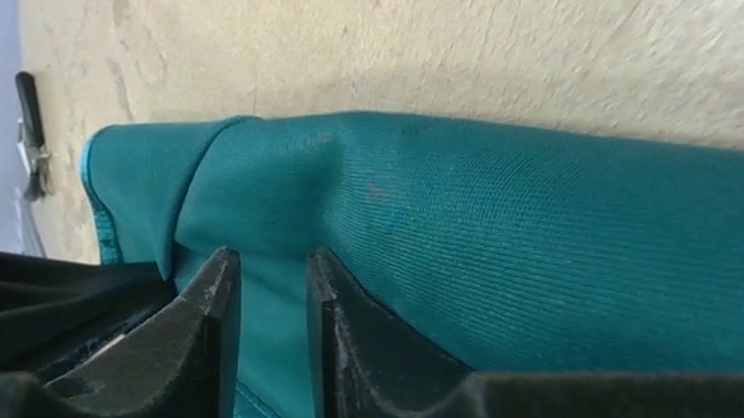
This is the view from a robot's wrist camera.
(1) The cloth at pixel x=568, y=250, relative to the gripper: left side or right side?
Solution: Right, that's it.
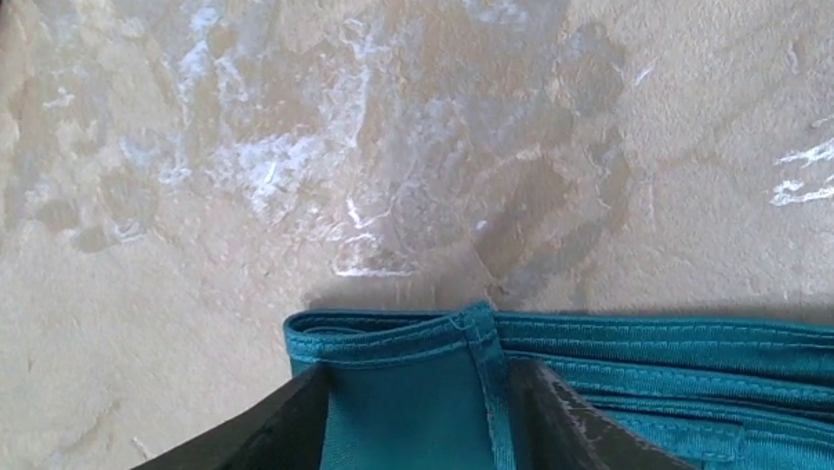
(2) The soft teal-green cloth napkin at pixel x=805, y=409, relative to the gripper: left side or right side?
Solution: Right, that's it.
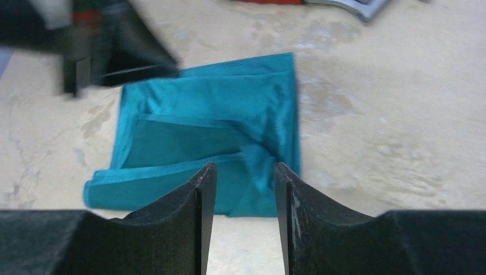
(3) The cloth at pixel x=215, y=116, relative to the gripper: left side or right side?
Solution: Left, that's it.
